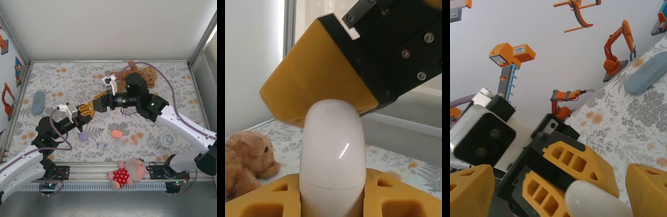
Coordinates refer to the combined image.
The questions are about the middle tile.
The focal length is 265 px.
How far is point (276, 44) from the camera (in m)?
0.938
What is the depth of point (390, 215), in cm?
7.3
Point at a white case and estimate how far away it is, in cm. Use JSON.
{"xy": [332, 170], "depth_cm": 7.3}
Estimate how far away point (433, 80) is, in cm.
77.7
